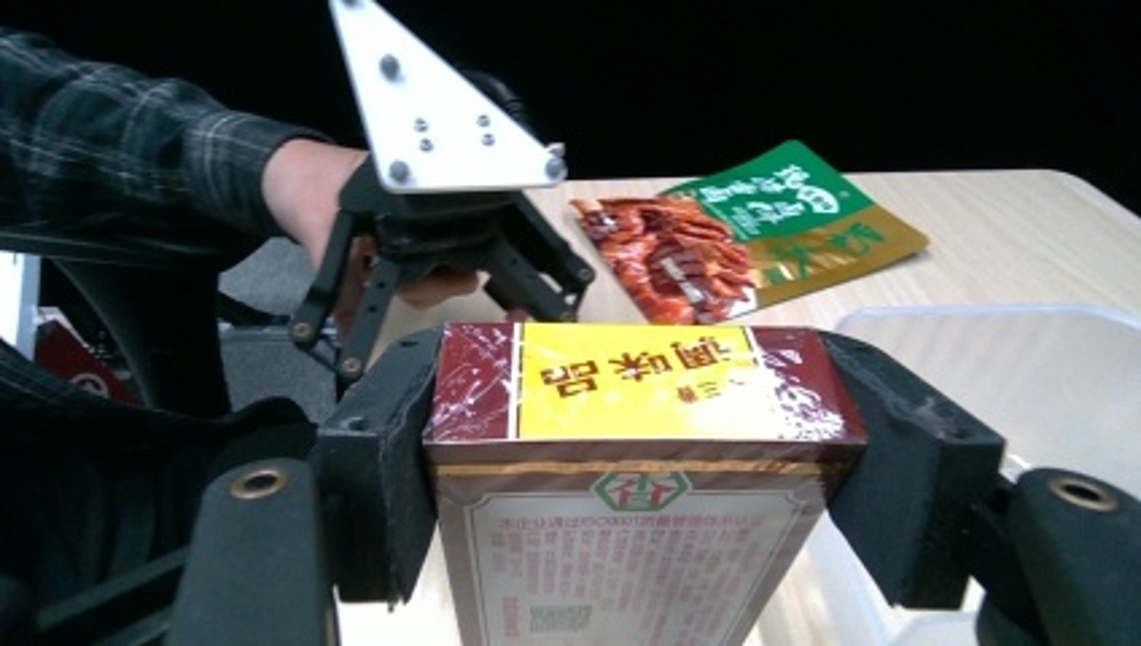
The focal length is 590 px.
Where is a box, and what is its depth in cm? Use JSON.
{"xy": [644, 448], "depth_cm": 7.6}
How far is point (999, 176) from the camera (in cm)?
52.5
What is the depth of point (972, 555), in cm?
7.0
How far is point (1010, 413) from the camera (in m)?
0.28
